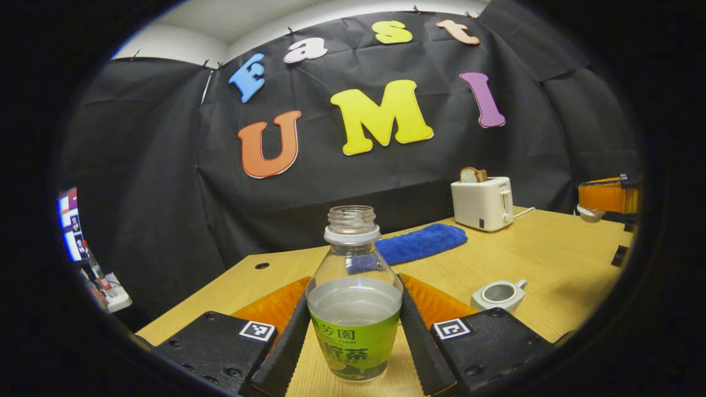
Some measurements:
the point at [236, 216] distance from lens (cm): 69.8
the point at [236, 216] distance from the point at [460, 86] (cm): 110.6
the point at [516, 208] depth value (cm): 56.9
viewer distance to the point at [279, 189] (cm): 67.3
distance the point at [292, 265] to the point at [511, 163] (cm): 88.7
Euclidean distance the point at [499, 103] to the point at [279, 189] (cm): 98.2
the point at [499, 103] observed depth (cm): 55.3
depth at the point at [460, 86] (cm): 58.9
